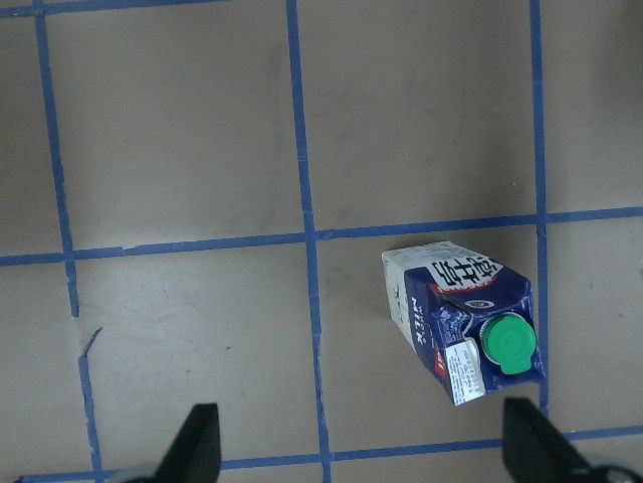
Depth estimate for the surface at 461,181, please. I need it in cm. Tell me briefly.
The distance between the lens and the surface at 461,181 is 47.1 cm.
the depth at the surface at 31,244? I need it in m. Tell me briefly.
The z-distance from the camera to the surface at 31,244 is 0.471 m.
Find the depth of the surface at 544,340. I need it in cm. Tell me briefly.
In this image, the depth of the surface at 544,340 is roughly 49.3 cm.
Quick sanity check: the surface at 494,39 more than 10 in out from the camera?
Yes
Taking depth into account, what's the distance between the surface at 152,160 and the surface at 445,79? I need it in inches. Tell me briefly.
The Euclidean distance from the surface at 152,160 to the surface at 445,79 measures 11.8 in.
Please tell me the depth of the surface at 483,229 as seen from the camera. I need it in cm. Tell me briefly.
The distance from the camera to the surface at 483,229 is 47.7 cm.
